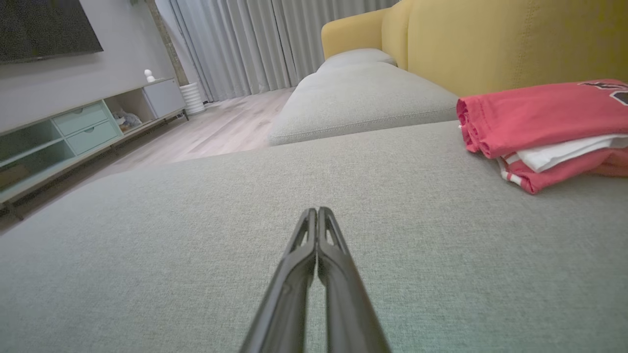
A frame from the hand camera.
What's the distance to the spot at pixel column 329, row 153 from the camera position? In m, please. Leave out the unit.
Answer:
0.35
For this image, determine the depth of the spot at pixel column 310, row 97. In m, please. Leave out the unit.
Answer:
0.81
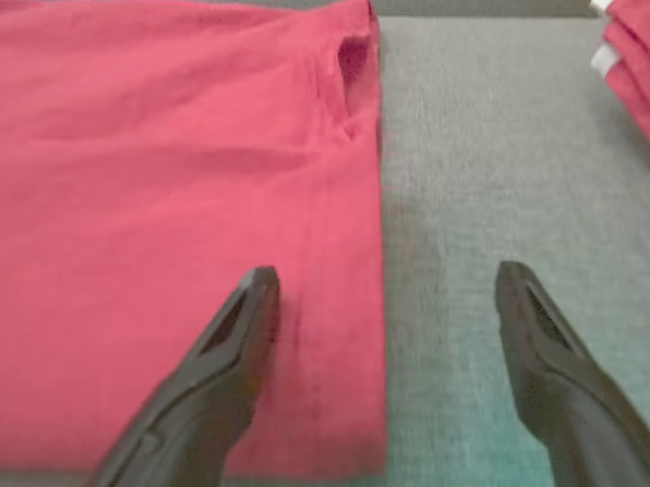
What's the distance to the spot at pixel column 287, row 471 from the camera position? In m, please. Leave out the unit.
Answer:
0.10
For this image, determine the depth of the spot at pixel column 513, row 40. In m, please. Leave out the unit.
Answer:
0.24
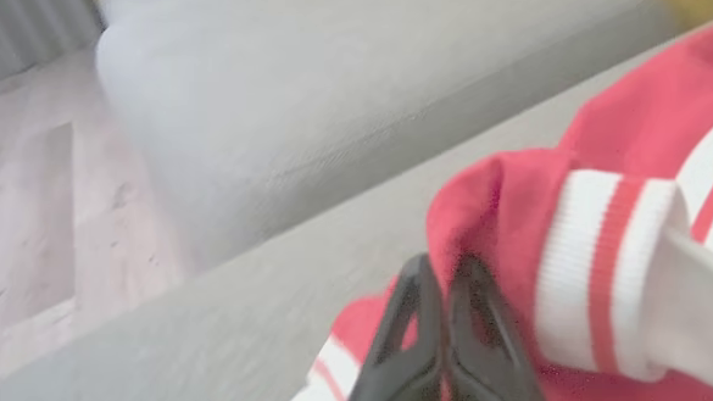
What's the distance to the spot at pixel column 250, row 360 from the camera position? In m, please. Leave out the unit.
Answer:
0.24
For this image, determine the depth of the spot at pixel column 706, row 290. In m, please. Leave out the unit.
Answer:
0.07
